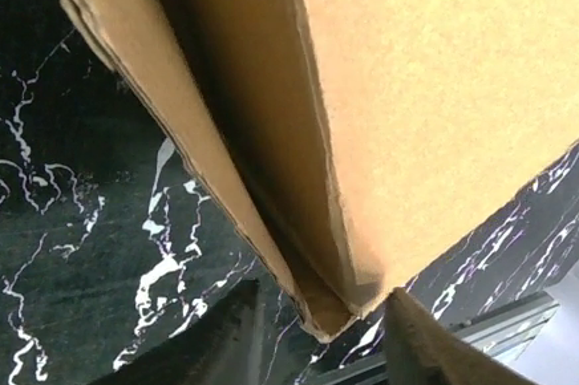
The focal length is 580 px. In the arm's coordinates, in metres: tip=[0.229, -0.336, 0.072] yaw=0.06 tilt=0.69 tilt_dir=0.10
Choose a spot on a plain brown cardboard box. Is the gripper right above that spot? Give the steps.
Plain brown cardboard box: at (408, 44)
Going straight down, the gripper lands at: (320, 298)
Offset right in the image ~ 0.011 m
Offset up in the image ~ 0.073 m
Image right, in the arm's axes = (cos(yaw), sin(yaw)) = (cos(0.06), sin(0.06)) = (0.998, 0.060)
Image up, in the arm's axes = (-sin(yaw), cos(yaw)) = (-0.060, 0.998)
Move = offset right * image right + offset up * image up = 0.011 * (0.998, 0.060) + 0.073 * (-0.060, 0.998) = (0.007, 0.074) m
Target = tip + move = (0.229, -0.336) + (0.007, 0.074) = (0.236, -0.262) m
Length of the move = sqrt(0.007**2 + 0.074**2) = 0.074 m
Lined up (within 0.02 m)? 0.074 >= 0.02, so no
